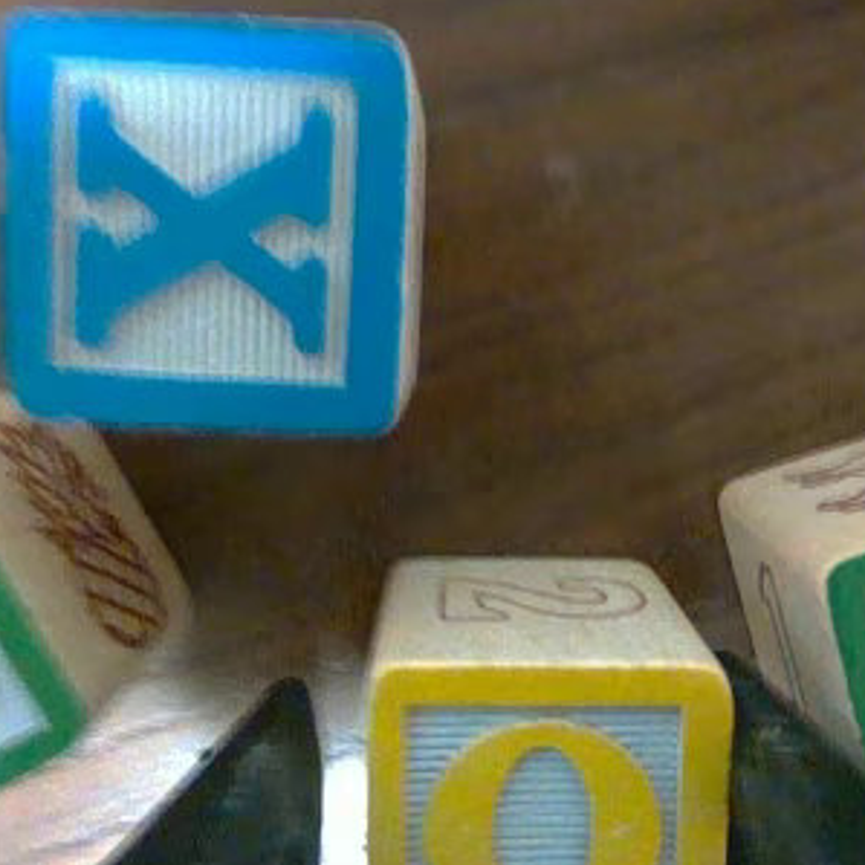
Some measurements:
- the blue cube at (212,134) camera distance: 6.9 cm.
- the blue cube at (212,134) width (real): 3.1 cm.
